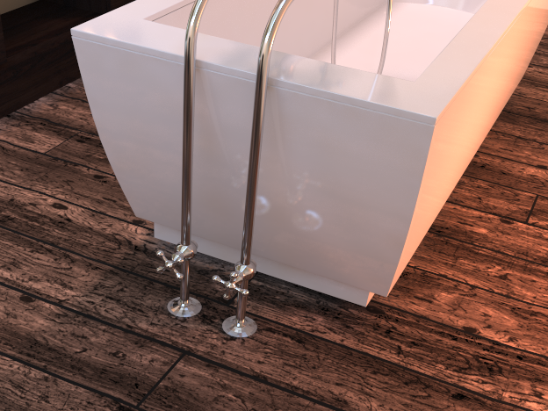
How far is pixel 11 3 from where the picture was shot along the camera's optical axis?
10.4ft

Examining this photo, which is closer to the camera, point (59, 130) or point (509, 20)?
point (509, 20)

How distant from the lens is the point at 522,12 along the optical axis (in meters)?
2.08

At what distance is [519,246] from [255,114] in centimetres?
114

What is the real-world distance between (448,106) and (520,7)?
0.71 m

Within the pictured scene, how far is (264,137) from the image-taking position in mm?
1640

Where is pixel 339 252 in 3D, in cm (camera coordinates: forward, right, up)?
(183, 15, -11)

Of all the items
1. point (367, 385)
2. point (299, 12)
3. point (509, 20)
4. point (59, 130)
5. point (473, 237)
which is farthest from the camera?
point (59, 130)

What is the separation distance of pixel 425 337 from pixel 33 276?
1.02 meters

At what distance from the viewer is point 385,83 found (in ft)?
5.06

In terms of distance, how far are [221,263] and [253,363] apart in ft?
1.31

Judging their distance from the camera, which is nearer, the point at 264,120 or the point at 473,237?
the point at 264,120

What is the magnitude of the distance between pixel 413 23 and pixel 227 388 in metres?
1.88

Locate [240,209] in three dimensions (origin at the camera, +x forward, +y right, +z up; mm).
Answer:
(1867, -81, -10)

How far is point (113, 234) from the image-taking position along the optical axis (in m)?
2.21

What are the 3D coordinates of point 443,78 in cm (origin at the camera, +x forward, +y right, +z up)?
(159, 34, 25)

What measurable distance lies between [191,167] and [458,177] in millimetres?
1008

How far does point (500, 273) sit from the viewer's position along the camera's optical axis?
2200mm

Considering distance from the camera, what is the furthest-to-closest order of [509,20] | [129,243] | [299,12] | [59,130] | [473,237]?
[59,130], [299,12], [473,237], [129,243], [509,20]

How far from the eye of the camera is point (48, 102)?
2.93m

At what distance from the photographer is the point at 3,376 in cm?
170

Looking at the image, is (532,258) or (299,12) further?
(299,12)

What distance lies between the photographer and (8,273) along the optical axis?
2.02m
